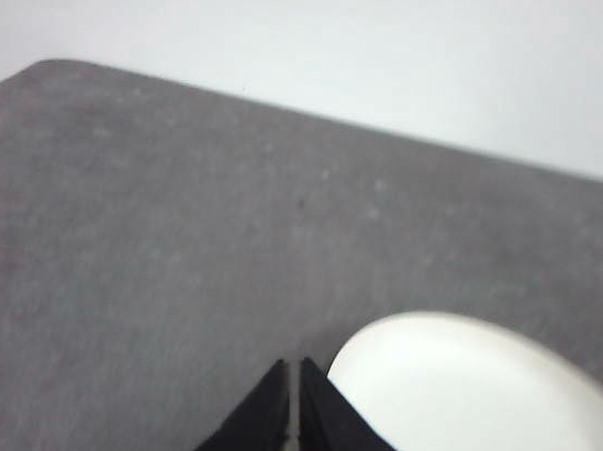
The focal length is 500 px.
Vertically, in the gripper's view, how far is the white plate at (484, 419) from the jaws' center line? (Unit: inches)
5.3 inches down
The white plate at (484, 419): still ahead of the fingertips after they advance 3 inches in the direction they face?
yes
Relative to the gripper, is the white plate at (484, 419) on the left?
no
